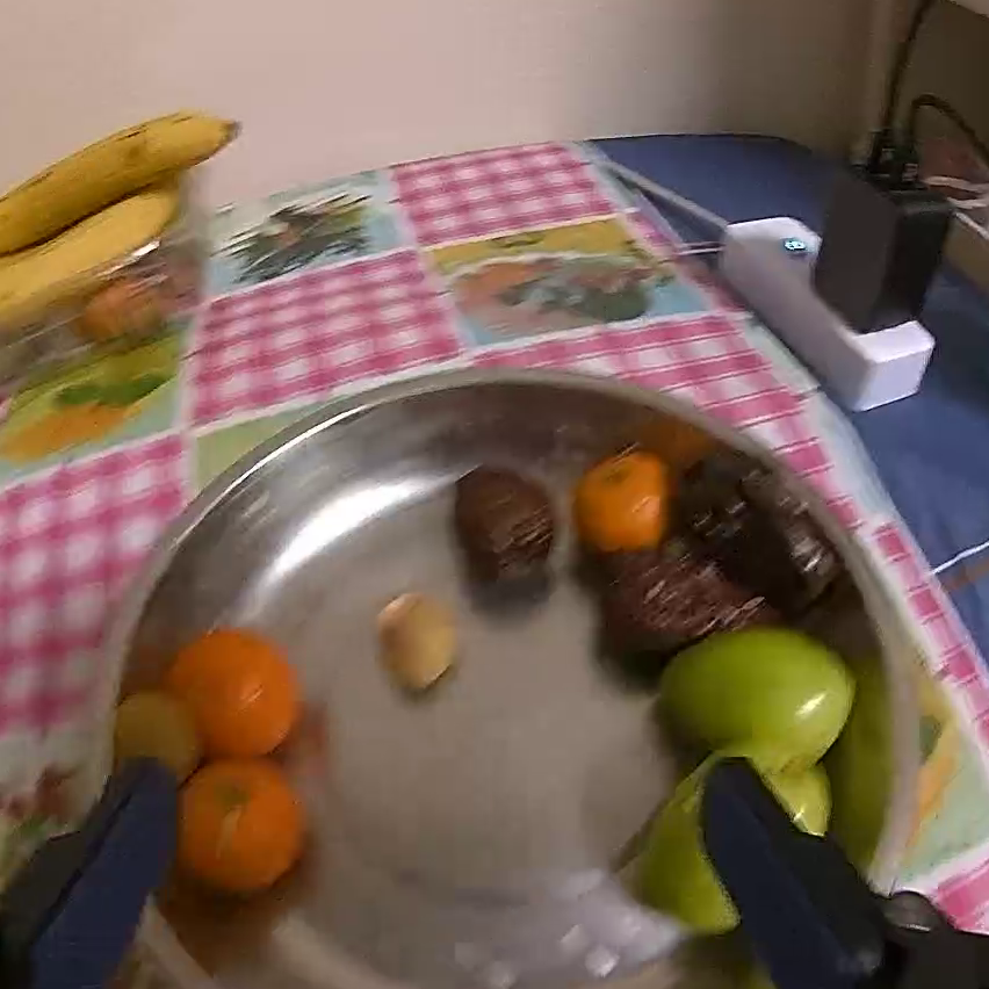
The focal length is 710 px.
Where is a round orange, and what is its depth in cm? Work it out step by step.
Position in the image: (235, 687)
Edges: (206, 633), (272, 753)
Size in the image = sqrt((272 - 206)^2 + (753 - 633)^2) = 137 px
Real size: about 4.0 cm
Depth = focal length * real size / size in the image = 710 * 4.0 / 137 = 20.7 cm
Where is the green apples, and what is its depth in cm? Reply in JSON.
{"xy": [758, 700], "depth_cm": 16.8}
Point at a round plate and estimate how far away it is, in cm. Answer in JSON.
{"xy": [322, 515], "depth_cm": 24.9}
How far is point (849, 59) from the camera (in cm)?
39.3
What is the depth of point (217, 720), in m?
0.189
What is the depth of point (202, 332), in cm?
34.3
